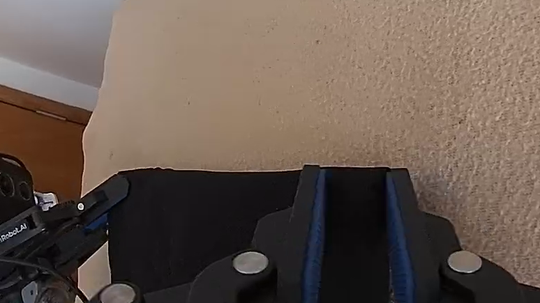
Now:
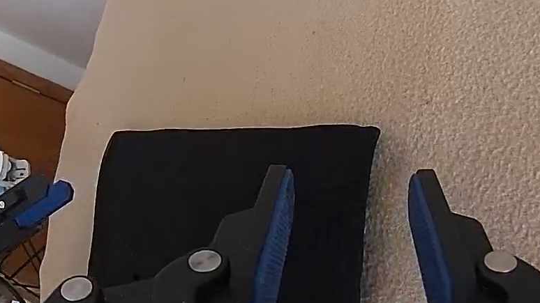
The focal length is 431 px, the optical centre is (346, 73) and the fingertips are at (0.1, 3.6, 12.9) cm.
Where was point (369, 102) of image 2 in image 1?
[388, 123]
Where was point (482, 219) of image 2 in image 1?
[536, 267]
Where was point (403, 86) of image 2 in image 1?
[428, 101]
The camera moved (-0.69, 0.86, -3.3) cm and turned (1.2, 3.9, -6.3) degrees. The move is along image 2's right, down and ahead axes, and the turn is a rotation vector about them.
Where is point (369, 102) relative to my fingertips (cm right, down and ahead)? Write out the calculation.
Same point in image 1: (388, 123)
Lens distortion: small
With the camera's turn undone = (388, 123) rotated by (-1.2, -3.9, 6.3) degrees = (352, 135)
Shift in y = 135 − 102 = 33 px
Pixels from centre = 135 − 73 = 62 px
Depth = (focal length × move down − pixels from centre × move ahead) / shift = (431 × 0.86 − 62 × (-3.3)) / 33 = (370.66 − (-204.6)) / 33 = 575.26 / 33 = 17.4 cm
Right of the camera = (x − centre x) × depth / focal length = (369 − 346) × 17.4 / 431 = 0.9 cm
Down from the camera = (y − centre y) × depth / focal length = (102 − 73) × 17.4 / 431 = 1.2 cm
Offset = (right, down, depth) − fingertips = (0.9, 1.2, 17.4) − (0.1, 3.6, 12.9) = (0.8, -2.4, 4.5) cm
Would the fingertips close on that exact spot? no
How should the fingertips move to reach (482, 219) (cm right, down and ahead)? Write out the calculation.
Same point in image 1: (536, 267)
Lens distortion: too large to triangulate
Estimated depth ≈ 12.6 cm
Right of the camera ≈ 4.3 cm
Down from the camera ≈ 4.6 cm
Offset = (right, down, depth) − fingertips = (4.3, 4.6, 12.6) − (0.1, 3.6, 12.9) = (4.2, 1.0, -0.3) cm
Would the fingertips close on that exact spot? maybe
